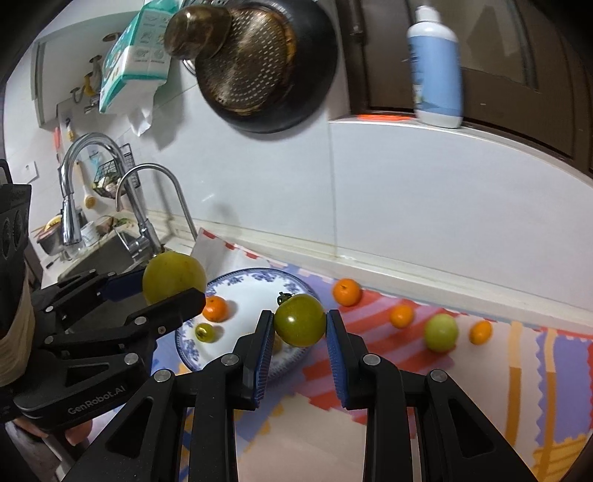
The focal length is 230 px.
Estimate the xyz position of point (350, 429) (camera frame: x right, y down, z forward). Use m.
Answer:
(0.054, 0.184, 0.186)

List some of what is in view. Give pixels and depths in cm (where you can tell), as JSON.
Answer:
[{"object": "white tiled wall", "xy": [408, 192], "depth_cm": 24.7}, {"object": "green tomato", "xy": [299, 324], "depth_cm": 11.0}, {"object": "small yellowish-green fruit", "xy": [204, 332], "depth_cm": 28.6}, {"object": "light green fruit", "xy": [440, 332], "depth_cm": 22.8}, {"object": "colourful mat", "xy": [518, 370]}, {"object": "pump bottle", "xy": [437, 70]}]

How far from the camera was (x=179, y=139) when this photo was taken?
39.4 cm

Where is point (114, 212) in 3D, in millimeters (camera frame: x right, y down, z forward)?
(-895, -207, 820)

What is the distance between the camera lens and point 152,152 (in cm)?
47.2

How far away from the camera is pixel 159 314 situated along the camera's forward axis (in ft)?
0.37

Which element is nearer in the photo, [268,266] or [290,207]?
[290,207]

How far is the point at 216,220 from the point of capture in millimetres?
479

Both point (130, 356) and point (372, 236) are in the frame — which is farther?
point (372, 236)

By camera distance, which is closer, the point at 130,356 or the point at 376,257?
the point at 130,356

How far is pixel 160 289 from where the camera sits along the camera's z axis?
0.13 m

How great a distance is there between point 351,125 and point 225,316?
12.57 inches

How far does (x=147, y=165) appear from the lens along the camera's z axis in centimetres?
27.9

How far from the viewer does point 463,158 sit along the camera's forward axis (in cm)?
18.7

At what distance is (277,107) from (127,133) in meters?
0.63

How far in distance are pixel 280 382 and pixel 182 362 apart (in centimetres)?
14.5

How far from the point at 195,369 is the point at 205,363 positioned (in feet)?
0.06

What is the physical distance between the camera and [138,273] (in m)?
0.15
